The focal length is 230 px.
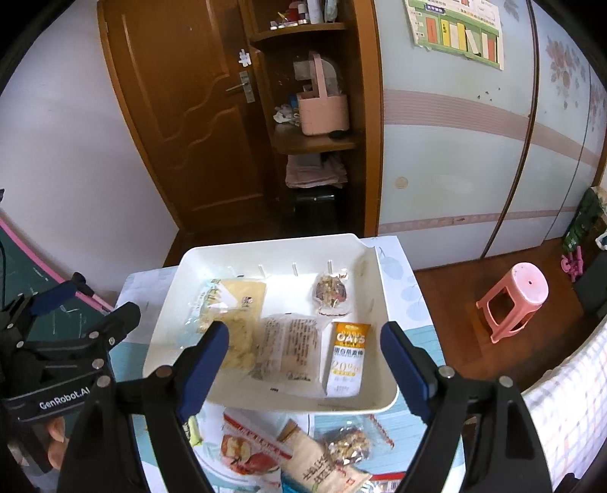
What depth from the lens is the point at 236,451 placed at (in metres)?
0.18

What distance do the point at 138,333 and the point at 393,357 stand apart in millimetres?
485

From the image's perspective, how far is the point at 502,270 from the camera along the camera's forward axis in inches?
41.44

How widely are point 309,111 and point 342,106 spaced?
0.398ft

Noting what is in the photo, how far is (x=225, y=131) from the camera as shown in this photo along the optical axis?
3.741 ft

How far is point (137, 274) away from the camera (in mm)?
490

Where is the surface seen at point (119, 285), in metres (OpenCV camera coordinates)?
(-0.998, 0.131, 0.967)

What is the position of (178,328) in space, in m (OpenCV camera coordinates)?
(-0.199, 0.108, 0.322)

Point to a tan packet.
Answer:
(315, 462)

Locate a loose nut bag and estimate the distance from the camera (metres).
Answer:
[347,447], 0.200 metres

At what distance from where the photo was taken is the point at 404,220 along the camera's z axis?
2.926ft

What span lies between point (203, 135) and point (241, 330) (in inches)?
50.78

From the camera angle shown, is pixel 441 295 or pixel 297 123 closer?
pixel 297 123

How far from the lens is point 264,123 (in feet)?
3.71

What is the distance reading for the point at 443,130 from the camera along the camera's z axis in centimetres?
59.1

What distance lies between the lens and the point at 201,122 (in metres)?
1.07

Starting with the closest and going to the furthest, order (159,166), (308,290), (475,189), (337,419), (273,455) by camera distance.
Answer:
(273,455), (337,419), (308,290), (475,189), (159,166)

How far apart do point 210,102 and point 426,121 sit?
109.1 centimetres

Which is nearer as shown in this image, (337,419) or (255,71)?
(337,419)
